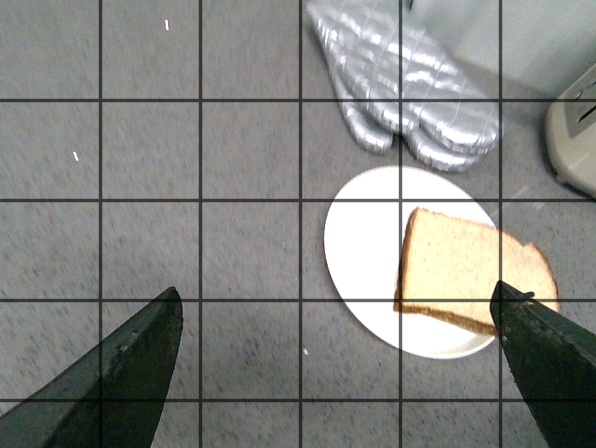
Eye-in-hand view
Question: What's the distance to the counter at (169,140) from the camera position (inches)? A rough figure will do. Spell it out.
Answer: fourteen inches

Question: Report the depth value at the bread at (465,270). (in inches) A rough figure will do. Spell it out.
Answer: thirteen inches

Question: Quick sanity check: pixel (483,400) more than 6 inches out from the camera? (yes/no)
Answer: yes

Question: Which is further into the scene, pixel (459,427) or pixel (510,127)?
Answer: pixel (510,127)

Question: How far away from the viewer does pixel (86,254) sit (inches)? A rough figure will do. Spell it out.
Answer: eleven inches

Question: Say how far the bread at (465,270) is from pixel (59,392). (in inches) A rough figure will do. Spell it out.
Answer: thirteen inches

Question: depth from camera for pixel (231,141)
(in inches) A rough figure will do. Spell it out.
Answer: fifteen inches

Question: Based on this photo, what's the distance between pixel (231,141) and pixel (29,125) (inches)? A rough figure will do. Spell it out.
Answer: seven inches

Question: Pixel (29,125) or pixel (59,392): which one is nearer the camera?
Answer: pixel (59,392)

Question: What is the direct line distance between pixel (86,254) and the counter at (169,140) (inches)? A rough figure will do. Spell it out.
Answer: five inches

